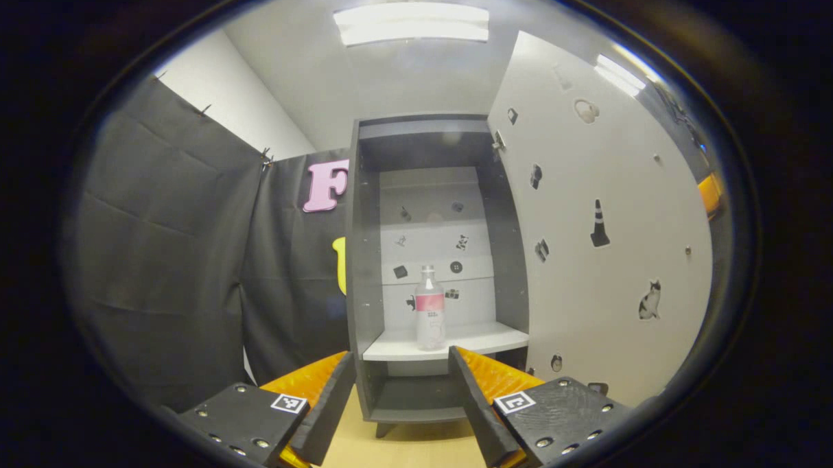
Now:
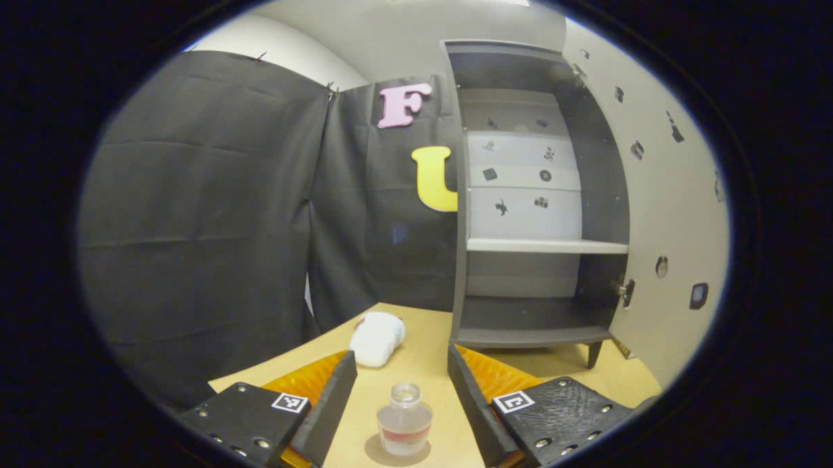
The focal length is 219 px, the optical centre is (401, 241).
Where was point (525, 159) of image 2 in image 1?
[436, 252]
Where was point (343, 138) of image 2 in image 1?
[271, 219]
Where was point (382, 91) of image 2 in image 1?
[311, 167]
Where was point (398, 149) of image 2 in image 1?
[321, 236]
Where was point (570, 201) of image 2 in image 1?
[482, 288]
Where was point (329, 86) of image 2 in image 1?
[264, 152]
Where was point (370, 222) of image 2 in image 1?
[295, 308]
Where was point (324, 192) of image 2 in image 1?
[253, 274]
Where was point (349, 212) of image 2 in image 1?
[276, 297]
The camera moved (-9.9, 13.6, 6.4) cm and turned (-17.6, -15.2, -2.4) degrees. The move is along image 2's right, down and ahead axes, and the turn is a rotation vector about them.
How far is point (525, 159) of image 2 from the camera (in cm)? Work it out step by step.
Same point in image 1: (436, 252)
Lens distortion: too large to triangulate
Estimated depth ~ 58.1 cm
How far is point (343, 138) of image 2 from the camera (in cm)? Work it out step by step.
Same point in image 1: (271, 219)
Lens distortion: too large to triangulate
Estimated depth ~ 105.1 cm
